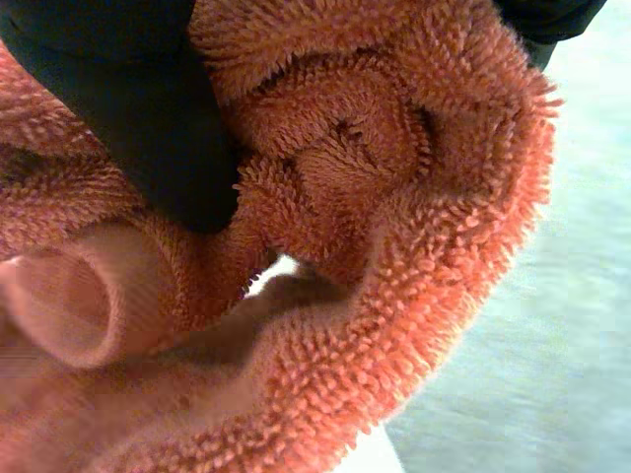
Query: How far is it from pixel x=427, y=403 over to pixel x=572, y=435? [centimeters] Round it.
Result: 26 cm or so.
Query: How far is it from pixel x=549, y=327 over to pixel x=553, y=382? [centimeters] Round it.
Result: 10 cm or so.
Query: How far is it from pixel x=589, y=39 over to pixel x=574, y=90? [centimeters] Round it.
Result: 6 cm or so.
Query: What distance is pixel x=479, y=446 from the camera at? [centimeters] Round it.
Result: 60 cm.
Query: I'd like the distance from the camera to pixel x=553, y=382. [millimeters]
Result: Close to 594 mm.
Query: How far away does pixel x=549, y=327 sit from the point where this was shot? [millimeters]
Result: It's about 569 mm away.
